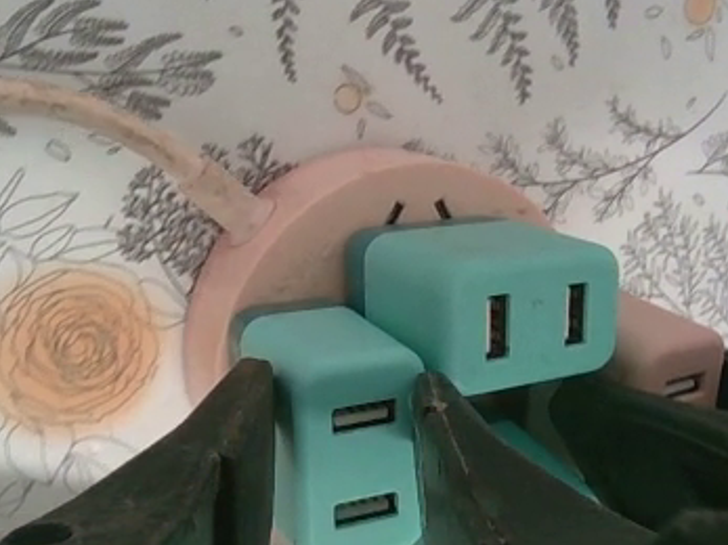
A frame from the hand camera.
<question>Compare the teal plug at (340, 466) with the round pink socket at (282, 225): which one is closer to the camera?</question>
<answer>the teal plug</answer>
<question>Can you tell if the point at (712, 175) is closer to the camera than the point at (93, 68)? (Y/N)</question>
<answer>N</answer>
<question>Okay, how far behind the point at (345, 279) does the point at (405, 120) sit? A rough figure will do.</question>
<answer>roughly 36 mm</answer>
<question>Give me the range from the camera to the point at (17, 70). A rough figure will do.</question>
<answer>roughly 171 mm</answer>
<question>what is distance between the round pink socket at (282, 225) and the point at (405, 120)
A rough figure will do.</question>
<answer>roughly 58 mm</answer>
